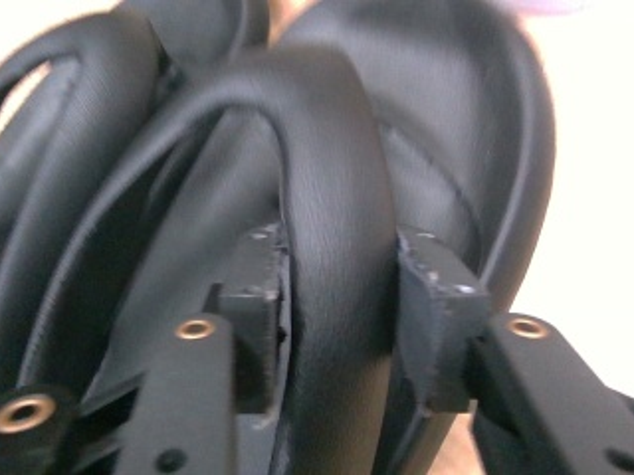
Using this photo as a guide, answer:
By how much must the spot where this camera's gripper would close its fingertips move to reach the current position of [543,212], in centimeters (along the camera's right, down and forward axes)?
(5.7, -1.3, 0.7)

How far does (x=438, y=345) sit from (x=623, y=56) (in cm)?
12.9

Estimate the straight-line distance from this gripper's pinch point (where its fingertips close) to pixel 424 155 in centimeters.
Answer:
5.0

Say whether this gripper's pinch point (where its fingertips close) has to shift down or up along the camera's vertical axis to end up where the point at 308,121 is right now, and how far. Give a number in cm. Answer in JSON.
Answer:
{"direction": "up", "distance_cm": 3.1}

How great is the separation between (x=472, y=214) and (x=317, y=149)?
0.053 metres

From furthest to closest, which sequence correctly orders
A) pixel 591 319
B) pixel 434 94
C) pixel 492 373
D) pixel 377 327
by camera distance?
pixel 434 94
pixel 591 319
pixel 377 327
pixel 492 373

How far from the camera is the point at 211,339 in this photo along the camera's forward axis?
6.7 centimetres

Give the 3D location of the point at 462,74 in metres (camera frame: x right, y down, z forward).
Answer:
(0.045, -0.051, 0.136)

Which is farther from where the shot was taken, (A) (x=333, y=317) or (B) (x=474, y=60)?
(B) (x=474, y=60)

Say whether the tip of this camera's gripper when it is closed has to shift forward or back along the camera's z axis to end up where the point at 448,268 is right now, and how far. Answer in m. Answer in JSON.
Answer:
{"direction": "back", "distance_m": 0.032}

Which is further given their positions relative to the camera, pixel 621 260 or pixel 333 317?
pixel 621 260

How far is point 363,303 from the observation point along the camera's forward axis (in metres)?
0.084

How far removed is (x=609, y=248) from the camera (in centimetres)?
12.4

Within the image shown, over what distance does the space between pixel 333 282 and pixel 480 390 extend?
0.031m

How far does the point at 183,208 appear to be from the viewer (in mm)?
163

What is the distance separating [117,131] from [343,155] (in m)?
0.076

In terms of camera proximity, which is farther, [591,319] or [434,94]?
[434,94]

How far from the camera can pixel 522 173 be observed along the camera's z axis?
0.350ft

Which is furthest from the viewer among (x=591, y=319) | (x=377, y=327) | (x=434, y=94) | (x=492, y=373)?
(x=434, y=94)

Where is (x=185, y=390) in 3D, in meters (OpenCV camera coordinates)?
(-0.018, 0.021, 0.057)

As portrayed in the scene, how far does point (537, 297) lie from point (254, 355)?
8.4cm

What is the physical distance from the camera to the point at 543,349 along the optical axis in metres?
0.066

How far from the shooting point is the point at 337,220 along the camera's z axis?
86 millimetres

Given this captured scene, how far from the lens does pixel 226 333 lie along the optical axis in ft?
0.225

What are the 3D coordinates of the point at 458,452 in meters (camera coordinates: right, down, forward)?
(0.032, 0.049, 0.098)

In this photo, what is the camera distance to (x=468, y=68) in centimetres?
13.5
